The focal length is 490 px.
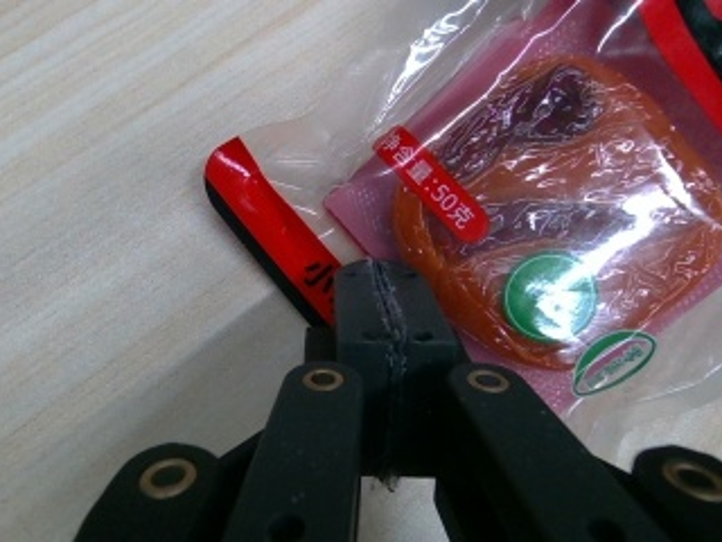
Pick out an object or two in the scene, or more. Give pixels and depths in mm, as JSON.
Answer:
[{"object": "snack packet", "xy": [576, 213], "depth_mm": 92}, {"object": "small red tag", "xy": [429, 184], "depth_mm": 93}]

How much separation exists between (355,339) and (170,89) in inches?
3.51

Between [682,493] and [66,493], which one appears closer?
[682,493]

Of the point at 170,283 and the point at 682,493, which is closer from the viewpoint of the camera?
the point at 682,493

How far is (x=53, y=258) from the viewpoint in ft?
0.357

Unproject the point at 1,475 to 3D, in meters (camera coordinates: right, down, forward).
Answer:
(-0.076, 0.043, 0.098)

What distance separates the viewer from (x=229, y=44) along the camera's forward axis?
0.129 meters

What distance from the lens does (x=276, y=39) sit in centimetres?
13.2

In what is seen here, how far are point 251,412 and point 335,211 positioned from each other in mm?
50

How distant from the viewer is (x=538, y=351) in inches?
3.63

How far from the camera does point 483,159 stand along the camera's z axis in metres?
0.093

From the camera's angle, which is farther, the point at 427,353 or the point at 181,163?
the point at 181,163

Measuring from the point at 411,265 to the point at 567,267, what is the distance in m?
0.028

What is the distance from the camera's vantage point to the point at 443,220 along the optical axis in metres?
0.092

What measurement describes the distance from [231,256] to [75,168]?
0.143ft

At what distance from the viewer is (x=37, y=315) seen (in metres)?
0.106

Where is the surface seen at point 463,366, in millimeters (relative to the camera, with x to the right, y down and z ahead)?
(15, 14, 74)

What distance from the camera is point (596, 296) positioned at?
92mm
